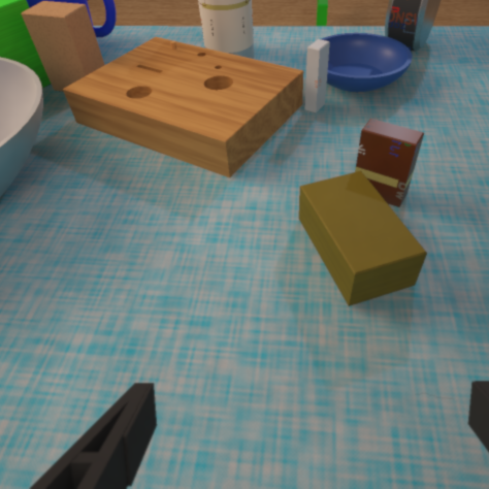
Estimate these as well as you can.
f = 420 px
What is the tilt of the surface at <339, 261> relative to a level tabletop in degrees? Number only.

89

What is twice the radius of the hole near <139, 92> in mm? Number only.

21

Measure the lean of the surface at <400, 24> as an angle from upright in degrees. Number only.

9

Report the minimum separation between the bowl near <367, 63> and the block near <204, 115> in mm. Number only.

20

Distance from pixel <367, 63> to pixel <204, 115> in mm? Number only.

196

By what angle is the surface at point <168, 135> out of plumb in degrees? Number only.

0

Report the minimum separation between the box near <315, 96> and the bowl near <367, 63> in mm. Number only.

7

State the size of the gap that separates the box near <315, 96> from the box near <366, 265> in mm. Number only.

118

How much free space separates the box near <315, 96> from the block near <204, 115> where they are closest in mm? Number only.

6

